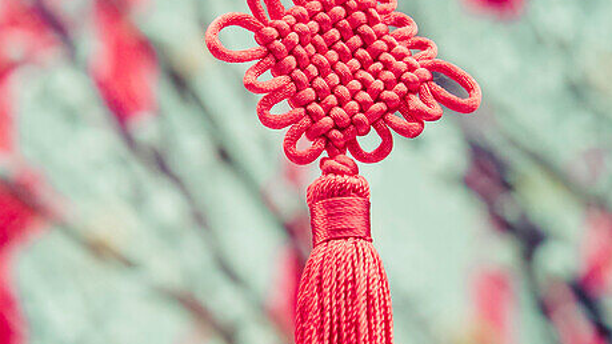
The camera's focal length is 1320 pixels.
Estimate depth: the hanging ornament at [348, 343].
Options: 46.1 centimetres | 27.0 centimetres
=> 27.0 centimetres
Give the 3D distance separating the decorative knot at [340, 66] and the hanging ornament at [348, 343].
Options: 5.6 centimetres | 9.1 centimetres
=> 5.6 centimetres
